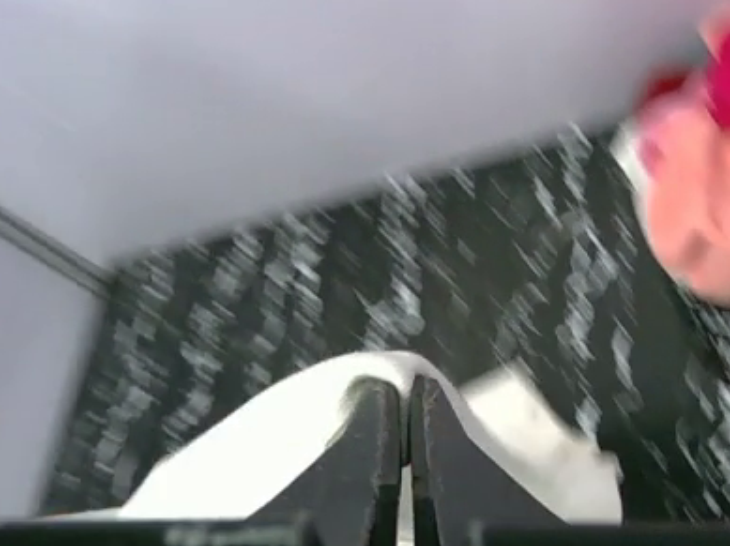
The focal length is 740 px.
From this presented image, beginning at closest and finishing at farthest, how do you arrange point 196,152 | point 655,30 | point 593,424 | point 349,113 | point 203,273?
point 593,424, point 655,30, point 349,113, point 196,152, point 203,273

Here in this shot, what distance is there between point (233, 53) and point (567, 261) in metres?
0.405

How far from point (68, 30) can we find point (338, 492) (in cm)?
79.3

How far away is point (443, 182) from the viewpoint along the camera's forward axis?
2.914 feet

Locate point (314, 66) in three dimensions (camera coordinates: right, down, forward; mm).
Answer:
(-52, -215, 779)

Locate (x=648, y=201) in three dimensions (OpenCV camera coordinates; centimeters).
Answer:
(23.9, -6.0, 60.5)

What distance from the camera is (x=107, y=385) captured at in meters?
1.015

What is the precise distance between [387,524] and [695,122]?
2.002 feet

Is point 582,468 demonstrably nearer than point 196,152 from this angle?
Yes

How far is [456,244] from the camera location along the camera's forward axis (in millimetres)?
828

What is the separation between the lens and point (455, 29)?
72.1cm

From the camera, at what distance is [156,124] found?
0.880 m

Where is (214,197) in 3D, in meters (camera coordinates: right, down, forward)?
(-0.197, -0.098, 0.991)

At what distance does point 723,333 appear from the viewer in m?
0.620

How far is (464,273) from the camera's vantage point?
80.2cm

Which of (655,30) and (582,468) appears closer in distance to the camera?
(582,468)

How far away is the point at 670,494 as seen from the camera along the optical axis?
57.5cm

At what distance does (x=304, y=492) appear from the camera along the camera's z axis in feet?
0.286

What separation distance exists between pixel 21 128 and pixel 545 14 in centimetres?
62.2

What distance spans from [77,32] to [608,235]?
22.74 inches

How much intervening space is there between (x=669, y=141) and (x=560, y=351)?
21.6cm

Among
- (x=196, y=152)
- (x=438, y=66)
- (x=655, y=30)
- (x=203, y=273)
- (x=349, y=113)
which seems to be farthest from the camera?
(x=203, y=273)
